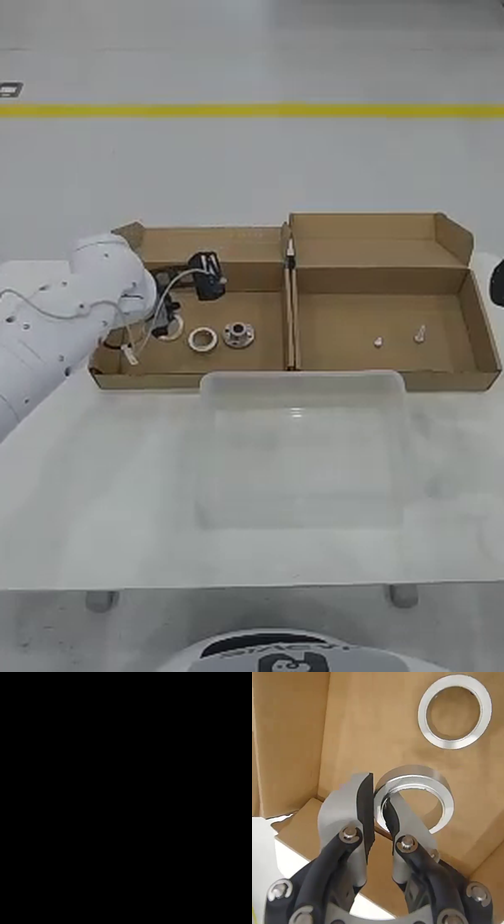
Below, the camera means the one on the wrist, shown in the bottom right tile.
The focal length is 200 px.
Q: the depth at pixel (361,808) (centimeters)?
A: It's roughly 10.9 cm from the lens.
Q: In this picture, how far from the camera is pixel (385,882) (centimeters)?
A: 19.2 cm, roughly.
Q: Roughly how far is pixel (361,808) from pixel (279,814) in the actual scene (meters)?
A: Close to 0.160 m.
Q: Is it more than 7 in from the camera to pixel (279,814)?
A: yes
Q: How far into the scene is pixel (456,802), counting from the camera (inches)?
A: About 6.7 in.
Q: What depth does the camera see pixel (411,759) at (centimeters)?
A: It's roughly 17.2 cm from the lens.
